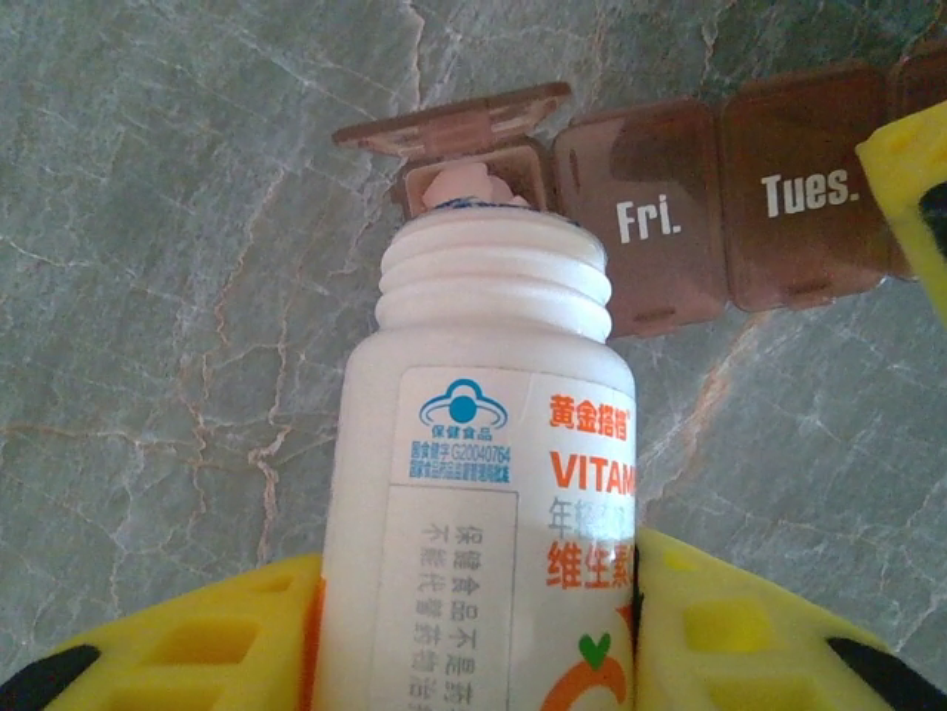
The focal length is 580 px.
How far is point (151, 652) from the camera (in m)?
0.061
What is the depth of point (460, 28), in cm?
11.6
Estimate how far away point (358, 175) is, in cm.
12.4
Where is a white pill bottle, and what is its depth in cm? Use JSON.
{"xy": [478, 571], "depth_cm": 6.3}
